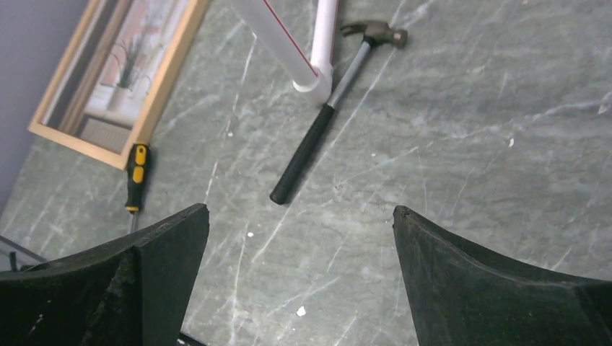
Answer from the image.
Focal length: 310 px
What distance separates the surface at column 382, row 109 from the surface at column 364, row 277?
Just about 18.2 centimetres.
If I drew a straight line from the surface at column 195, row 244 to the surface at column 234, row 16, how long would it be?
~46.1 centimetres
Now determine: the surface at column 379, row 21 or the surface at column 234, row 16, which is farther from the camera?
Looks like the surface at column 234, row 16.
